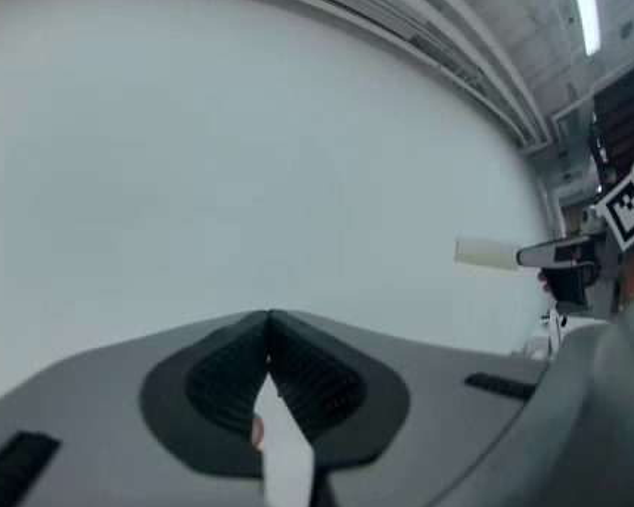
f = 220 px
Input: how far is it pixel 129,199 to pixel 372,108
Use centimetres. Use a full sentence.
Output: The Euclidean distance from pixel 129,199 to pixel 372,108 measures 86.5 centimetres.
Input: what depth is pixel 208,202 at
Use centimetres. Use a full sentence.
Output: The distance between the lens and pixel 208,202 is 41.1 centimetres.
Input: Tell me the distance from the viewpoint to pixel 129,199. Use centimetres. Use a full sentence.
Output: Pixel 129,199 has a depth from the camera of 32.4 centimetres.
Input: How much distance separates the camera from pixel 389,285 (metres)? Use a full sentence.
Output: Pixel 389,285 lies at roughly 0.646 metres from the camera.
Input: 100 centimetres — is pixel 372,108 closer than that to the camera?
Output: yep
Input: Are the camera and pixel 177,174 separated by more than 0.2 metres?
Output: yep
